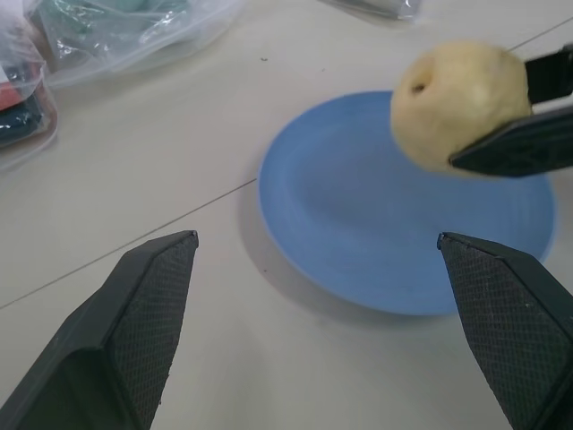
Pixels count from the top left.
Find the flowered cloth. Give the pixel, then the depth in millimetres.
This photo doesn't show any flowered cloth.
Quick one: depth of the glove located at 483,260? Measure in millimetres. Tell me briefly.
I can't tell, because I don't see any glove.
